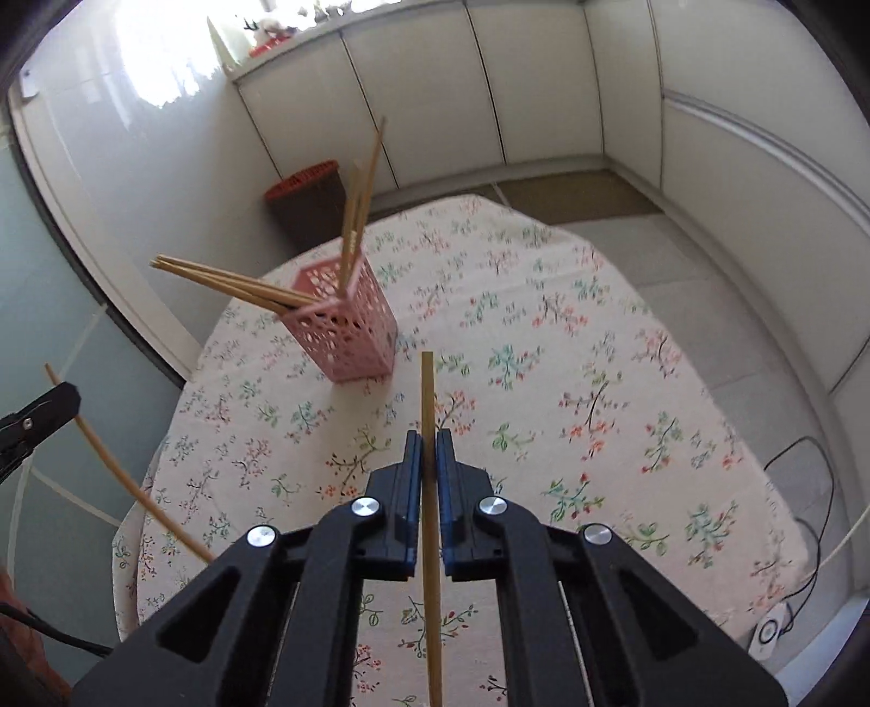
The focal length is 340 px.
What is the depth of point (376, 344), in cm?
29.0
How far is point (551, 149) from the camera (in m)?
0.988
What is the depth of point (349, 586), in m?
0.053
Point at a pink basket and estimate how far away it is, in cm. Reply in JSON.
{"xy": [348, 335], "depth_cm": 27.6}
